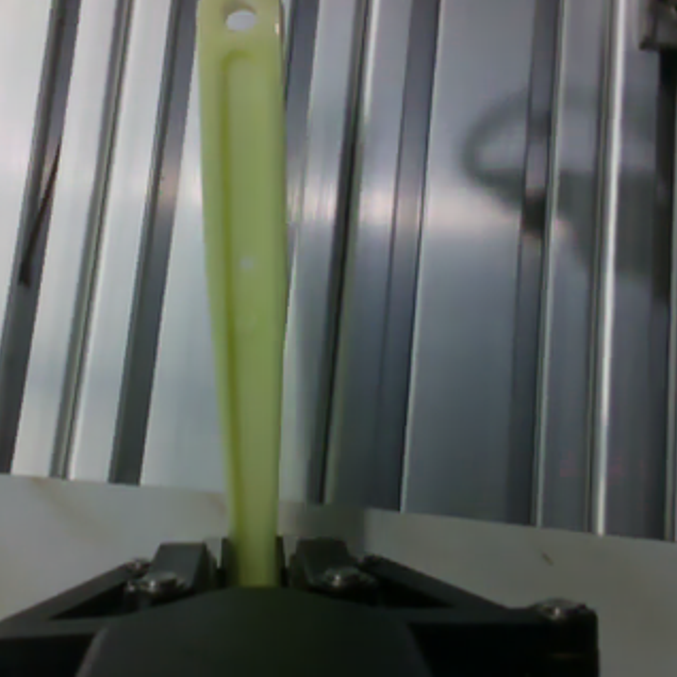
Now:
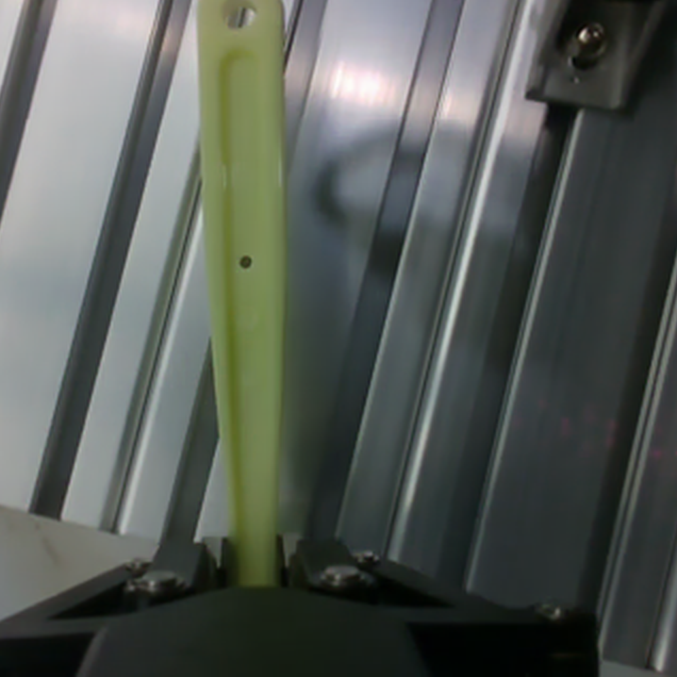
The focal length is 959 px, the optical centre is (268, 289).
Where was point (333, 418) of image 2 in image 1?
[513, 368]
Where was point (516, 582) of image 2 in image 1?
out of view
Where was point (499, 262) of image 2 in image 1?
[643, 201]
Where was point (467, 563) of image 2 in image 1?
[668, 486]
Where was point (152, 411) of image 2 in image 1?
[340, 386]
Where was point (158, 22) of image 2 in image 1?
[290, 33]
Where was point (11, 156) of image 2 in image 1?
[171, 171]
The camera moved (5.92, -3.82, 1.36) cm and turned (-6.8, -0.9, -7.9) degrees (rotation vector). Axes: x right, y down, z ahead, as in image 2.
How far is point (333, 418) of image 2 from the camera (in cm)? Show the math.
In image 1: (513, 368)
Lens distortion: small
Without the rotation = (513, 368) rotated by (6.8, 0.9, 7.9) degrees = (523, 288)
Shift in x = 523 - 333 = 190 px
Pixels from centre = 523 - 268 = 255 px
Depth = (focal length × move right - pixels from centre × move ahead) / shift = (959 × 5.92 - 255 × 1.36) / 190 = (5677.28 - 346.8) / 190 = 5330.48 / 190 = 28.1 cm
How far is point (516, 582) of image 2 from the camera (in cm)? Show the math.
In image 1: out of view, so can't triangulate
Estimated depth ≈ 27.7 cm
